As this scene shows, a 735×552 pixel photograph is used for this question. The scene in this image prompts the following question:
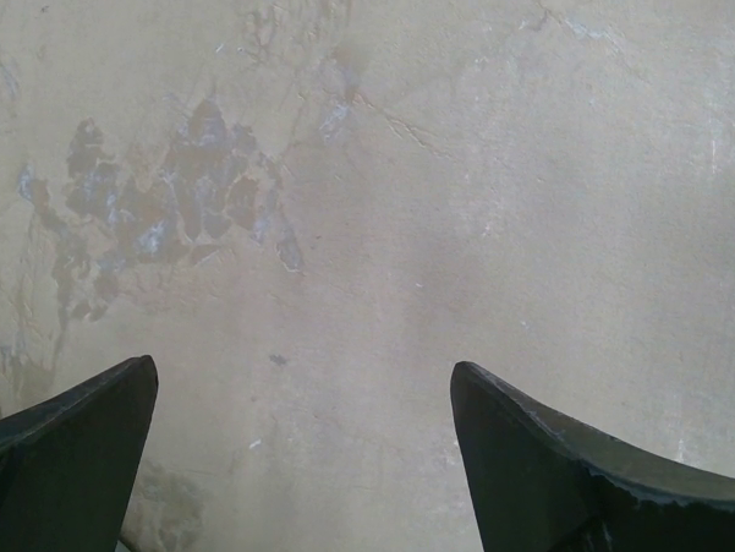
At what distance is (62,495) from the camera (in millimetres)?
91

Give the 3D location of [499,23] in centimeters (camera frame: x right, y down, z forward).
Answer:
(6.8, -13.0, 28.0)

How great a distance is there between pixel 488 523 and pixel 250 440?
22.0 centimetres

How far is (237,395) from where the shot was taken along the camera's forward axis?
0.309m

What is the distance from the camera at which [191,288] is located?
0.313 m

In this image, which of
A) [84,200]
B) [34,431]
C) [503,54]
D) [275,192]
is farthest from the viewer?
[84,200]

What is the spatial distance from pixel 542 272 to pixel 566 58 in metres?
0.109

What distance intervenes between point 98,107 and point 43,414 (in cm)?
28.4

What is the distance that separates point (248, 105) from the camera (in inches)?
11.98

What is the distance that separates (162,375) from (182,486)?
0.070 meters

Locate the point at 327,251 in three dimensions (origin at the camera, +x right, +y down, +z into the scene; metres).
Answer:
(-0.023, -0.014, 0.298)

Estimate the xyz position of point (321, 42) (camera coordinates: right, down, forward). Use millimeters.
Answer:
(-27, -131, 296)

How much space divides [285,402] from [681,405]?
0.676 feet

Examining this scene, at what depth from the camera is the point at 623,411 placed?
27.4cm

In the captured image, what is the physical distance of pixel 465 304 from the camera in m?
0.286

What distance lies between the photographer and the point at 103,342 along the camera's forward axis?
1.063 feet

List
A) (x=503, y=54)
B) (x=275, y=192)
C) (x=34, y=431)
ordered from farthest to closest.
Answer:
1. (x=275, y=192)
2. (x=503, y=54)
3. (x=34, y=431)

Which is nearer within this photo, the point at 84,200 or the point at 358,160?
the point at 358,160

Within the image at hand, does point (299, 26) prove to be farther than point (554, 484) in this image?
Yes

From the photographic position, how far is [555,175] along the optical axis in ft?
0.910

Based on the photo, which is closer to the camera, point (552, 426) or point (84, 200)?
point (552, 426)

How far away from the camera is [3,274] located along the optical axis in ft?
1.102

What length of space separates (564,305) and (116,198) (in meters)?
0.269
